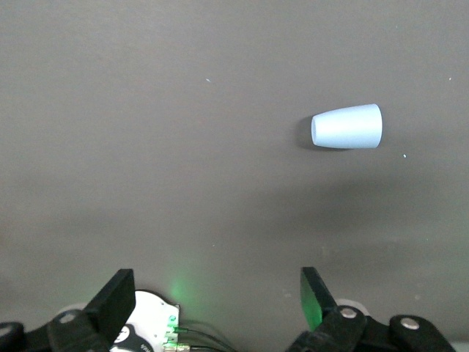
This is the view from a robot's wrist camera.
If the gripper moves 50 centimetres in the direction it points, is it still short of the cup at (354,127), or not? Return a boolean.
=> false
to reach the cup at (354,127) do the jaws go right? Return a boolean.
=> true
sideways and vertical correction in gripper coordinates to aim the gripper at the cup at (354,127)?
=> right 20.9 centimetres, up 12.1 centimetres
